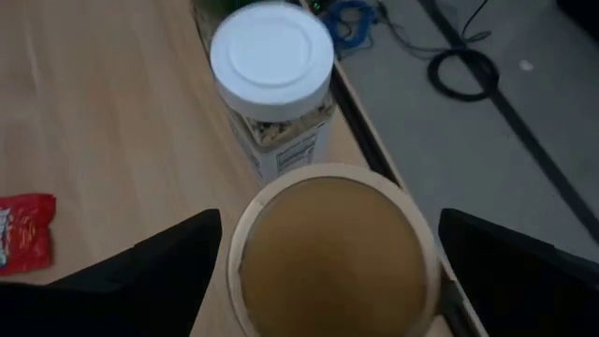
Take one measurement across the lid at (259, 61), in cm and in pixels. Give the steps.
Actual span ≈ 4.4 cm
Endpoints: (211, 61), (332, 61)
Span in pixels = 332 - 211 = 121 px
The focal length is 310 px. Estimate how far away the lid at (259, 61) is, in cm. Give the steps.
Distance from the camera = focal length × actual span / span in pixels = 310 × 4.4 / 121 = 11.3 cm
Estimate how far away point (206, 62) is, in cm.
23.4
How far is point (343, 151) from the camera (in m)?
0.213
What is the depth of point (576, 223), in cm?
117.1
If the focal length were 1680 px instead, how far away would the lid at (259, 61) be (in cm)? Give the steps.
Distance from the camera = focal length × actual span / span in pixels = 1680 × 4.4 / 121 = 61.1 cm
